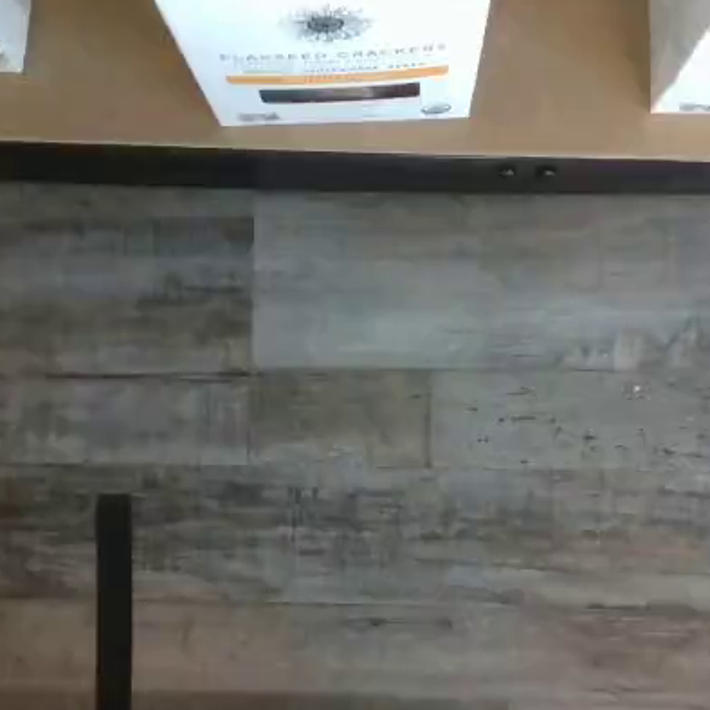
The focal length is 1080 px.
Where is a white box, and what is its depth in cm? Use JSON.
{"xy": [292, 38], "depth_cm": 41.6}
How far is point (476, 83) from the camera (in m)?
0.52
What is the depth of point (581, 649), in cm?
57.1
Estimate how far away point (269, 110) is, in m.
0.50
